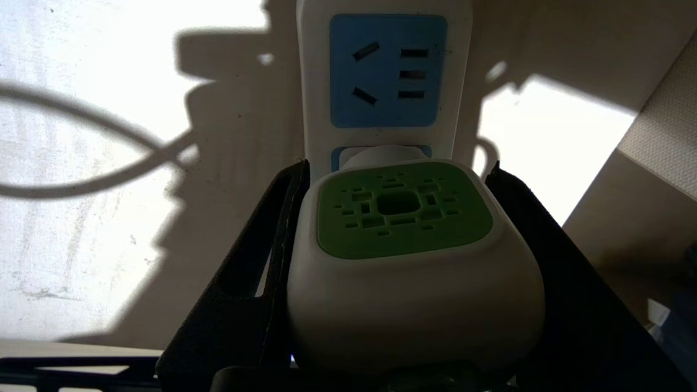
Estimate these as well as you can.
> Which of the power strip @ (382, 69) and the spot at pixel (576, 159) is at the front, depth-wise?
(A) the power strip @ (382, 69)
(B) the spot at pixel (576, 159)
A
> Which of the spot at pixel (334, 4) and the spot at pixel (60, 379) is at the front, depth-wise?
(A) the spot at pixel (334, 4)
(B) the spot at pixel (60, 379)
A
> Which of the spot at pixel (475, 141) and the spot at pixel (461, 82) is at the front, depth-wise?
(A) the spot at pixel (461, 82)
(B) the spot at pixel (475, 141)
A
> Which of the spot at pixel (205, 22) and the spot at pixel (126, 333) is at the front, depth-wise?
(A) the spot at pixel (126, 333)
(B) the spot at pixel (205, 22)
B
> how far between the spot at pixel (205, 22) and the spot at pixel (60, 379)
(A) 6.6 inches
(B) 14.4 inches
B
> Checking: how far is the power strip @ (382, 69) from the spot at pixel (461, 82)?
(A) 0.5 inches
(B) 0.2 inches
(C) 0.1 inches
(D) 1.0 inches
D
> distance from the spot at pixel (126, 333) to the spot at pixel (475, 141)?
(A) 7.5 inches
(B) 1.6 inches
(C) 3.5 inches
A
